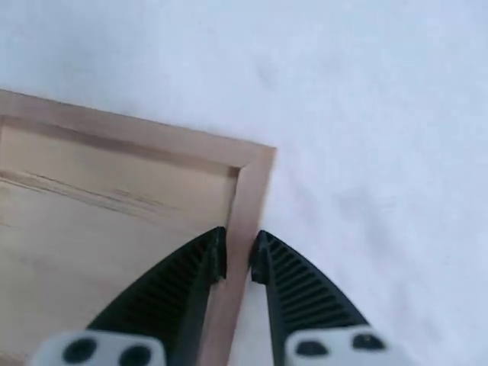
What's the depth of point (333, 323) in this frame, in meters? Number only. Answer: 0.083
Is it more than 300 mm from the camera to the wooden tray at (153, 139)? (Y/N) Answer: N.
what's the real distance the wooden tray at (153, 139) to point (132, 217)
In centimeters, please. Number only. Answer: 3.5
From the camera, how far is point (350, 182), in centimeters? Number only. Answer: 13.7
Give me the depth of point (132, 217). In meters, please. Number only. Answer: 0.147
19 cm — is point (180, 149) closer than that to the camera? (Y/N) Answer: Y.
